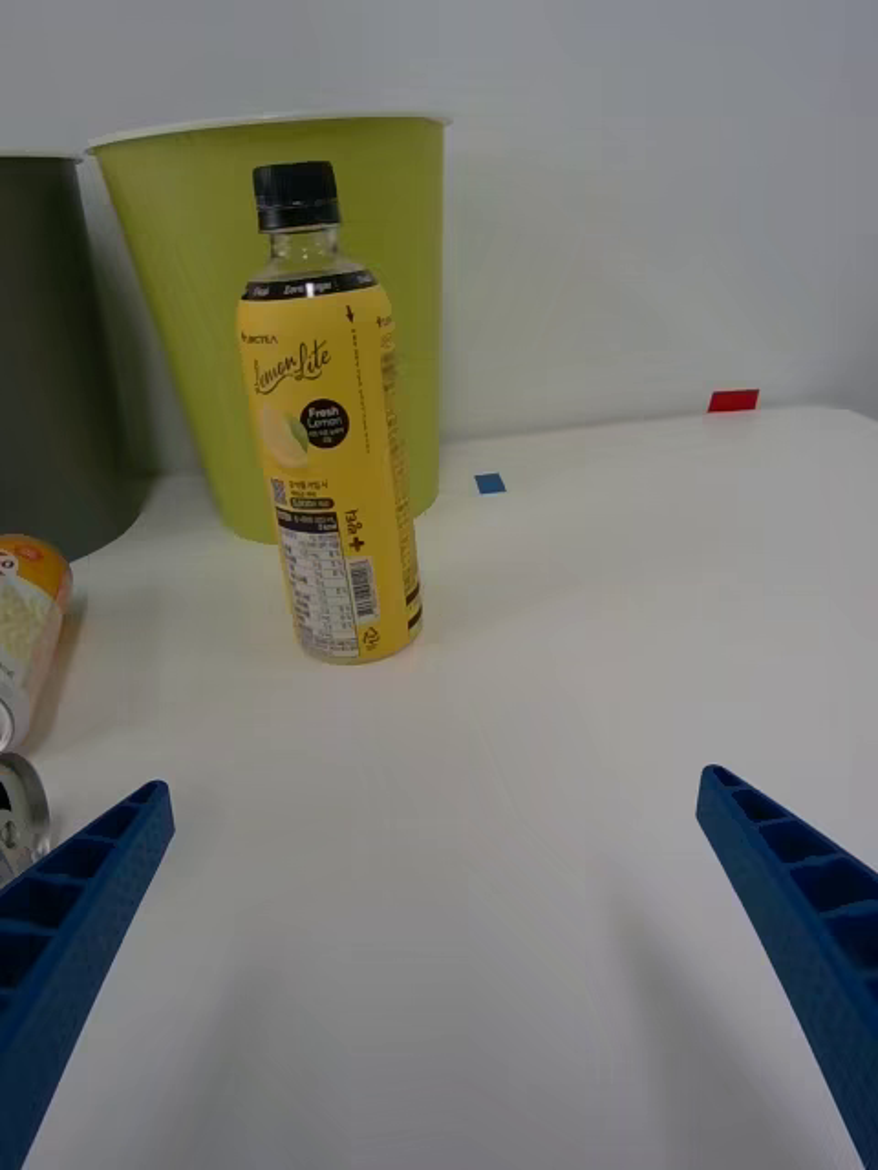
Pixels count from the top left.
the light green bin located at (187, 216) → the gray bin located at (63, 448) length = 16.7 centimeters
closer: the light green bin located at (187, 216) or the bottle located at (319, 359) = The bottle
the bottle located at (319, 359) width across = 5.9 centimeters
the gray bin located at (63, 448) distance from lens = 43.7 centimeters
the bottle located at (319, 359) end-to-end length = 20.3 centimeters
